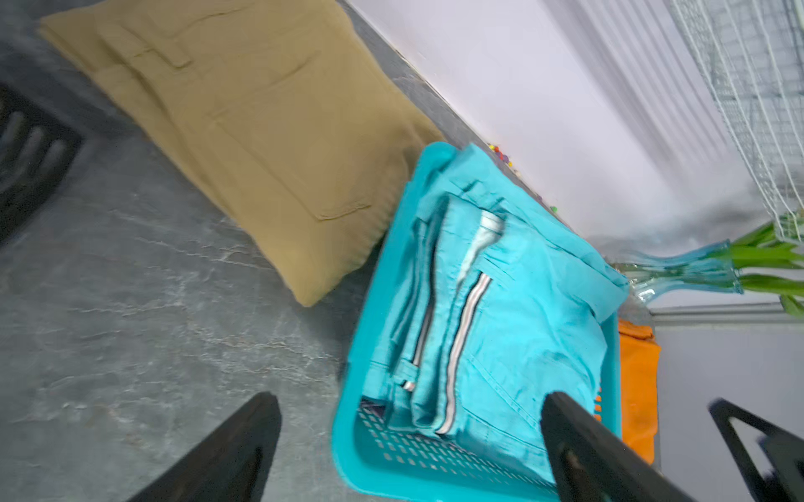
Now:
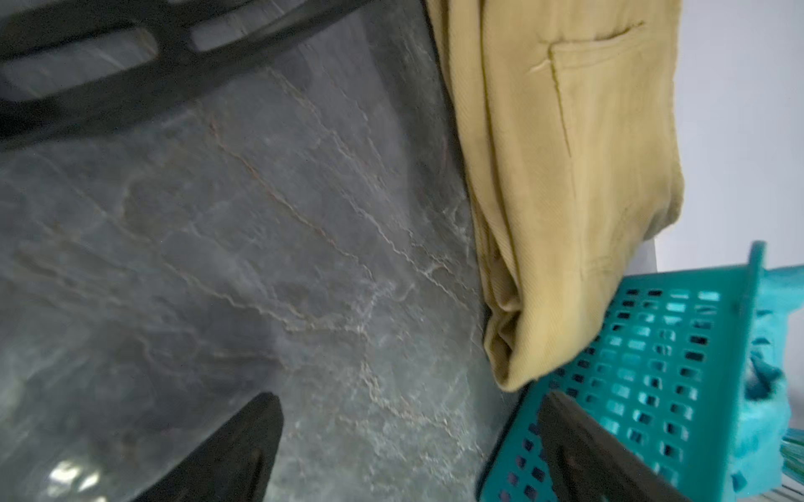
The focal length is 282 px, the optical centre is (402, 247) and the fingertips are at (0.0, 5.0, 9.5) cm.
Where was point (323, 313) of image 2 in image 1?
[146, 301]
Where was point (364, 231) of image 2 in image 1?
[158, 252]
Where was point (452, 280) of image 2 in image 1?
[249, 257]
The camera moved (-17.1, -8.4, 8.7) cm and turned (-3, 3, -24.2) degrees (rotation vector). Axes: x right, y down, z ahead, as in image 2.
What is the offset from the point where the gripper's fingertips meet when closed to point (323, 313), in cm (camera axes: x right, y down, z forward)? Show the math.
In image 1: (146, 301)
Lens distortion: small
Corrected for the turn = (146, 301) rotated by (3, -3, 24.2) degrees = (121, 170)
Shift in x = 121 − 323 = -202 px
Pixels from centre = 121 − 402 = -281 px
Depth = (focal length × move right − pixels from centre × move ahead) / shift = (282 × (-17.1) − (-281) × 8.7) / (-202) = (-4822.2 − (-2444.7)) / (-202) = -2377.5 / (-202) = 11.8 cm
Right of the camera ≈ -3.3 cm
Down from the camera ≈ 2.6 cm
From the fingertips = (right, down, depth) − fingertips = (-3.3, 2.6, 11.8) − (0.0, 5.0, 9.5) = (-3.3, -2.4, 2.3) cm
Would closing now pinch that exact spot? no
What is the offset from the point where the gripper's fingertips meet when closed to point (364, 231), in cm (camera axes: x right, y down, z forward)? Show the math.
In image 1: (158, 252)
Lens distortion: small
Corrected for the turn = (158, 252) rotated by (3, -3, 24.2) degrees = (153, 128)
Shift in x = 153 − 364 = -211 px
Pixels from centre = 153 − 402 = -249 px
Depth = (focal length × move right − pixels from centre × move ahead) / shift = (282 × (-17.1) − (-249) × 8.7) / (-211) = (-4822.2 − (-2166.3)) / (-211) = -2655.9 / (-211) = 12.6 cm
Right of the camera = (x − centre x) × depth / focal length = (364 − 402) × 12.6 / 282 = -1.7 cm
Down from the camera = (y − centre y) × depth / focal length = (231 − 247) × 12.6 / 282 = -0.7 cm
From the fingertips = (right, down, depth) − fingertips = (-1.7, -0.7, 12.6) − (0.0, 5.0, 9.5) = (-1.7, -5.7, 3.1) cm
Would closing now pinch that exact spot? no
